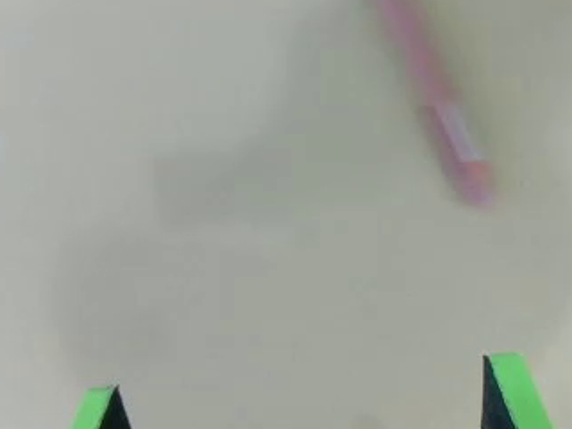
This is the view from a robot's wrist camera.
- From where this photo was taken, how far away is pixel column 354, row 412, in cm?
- 29.7 cm, roughly.
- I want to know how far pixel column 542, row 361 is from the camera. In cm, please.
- 27.6 cm.
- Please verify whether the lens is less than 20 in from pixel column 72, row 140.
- yes
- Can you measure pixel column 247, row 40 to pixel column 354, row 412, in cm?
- Somewhere around 17.6 cm.
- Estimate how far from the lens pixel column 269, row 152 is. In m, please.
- That's 0.259 m.
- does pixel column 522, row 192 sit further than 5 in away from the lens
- yes
